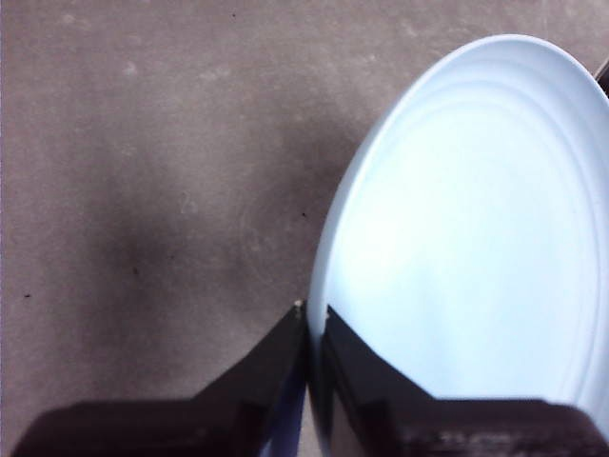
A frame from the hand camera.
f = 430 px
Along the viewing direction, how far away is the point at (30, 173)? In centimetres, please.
About 35 cm from the camera.
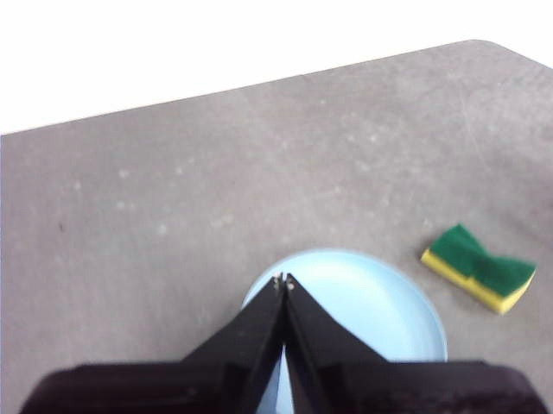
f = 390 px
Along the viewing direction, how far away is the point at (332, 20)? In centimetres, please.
About 83 cm from the camera.
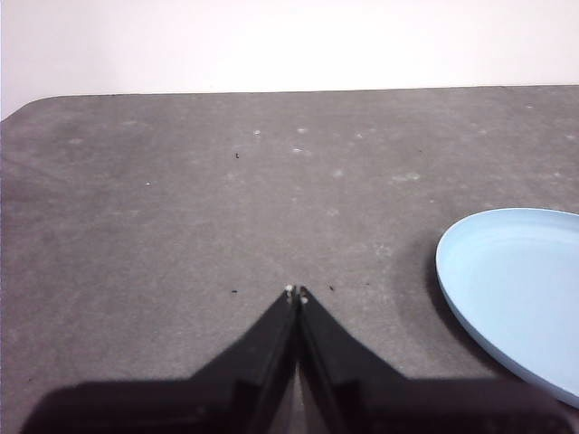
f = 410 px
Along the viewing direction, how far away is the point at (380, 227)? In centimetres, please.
About 39 cm from the camera.
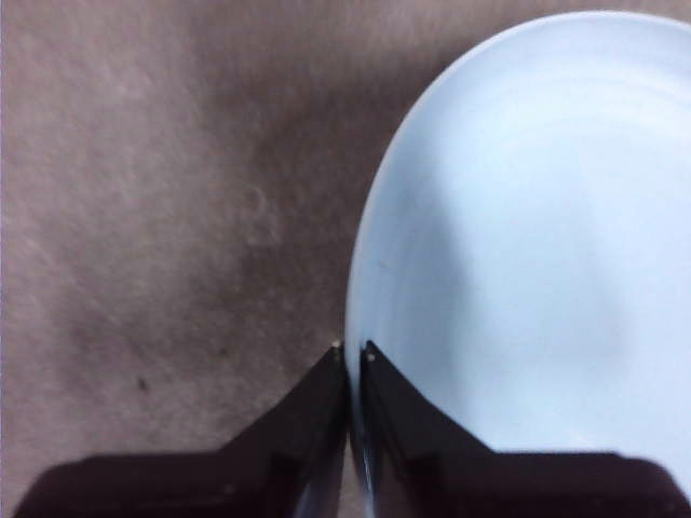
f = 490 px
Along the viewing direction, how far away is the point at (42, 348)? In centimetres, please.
About 18 cm from the camera.
